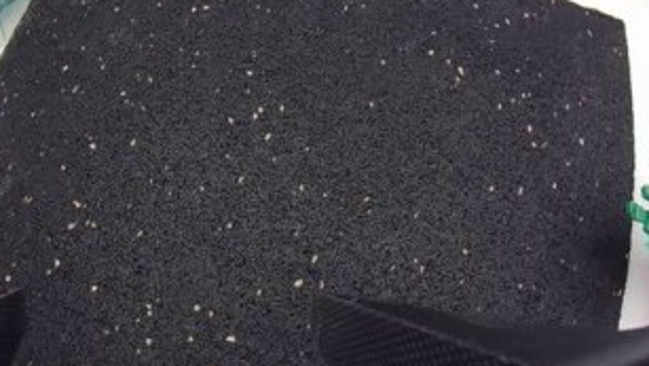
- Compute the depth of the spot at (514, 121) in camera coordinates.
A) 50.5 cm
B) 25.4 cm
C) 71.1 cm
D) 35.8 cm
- D
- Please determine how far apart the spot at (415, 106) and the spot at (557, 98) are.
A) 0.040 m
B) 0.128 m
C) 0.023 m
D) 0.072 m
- B
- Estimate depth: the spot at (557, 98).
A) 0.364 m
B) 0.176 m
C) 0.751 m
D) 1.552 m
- A
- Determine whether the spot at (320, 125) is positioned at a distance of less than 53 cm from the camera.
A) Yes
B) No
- A
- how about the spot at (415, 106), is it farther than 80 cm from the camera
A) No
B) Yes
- A
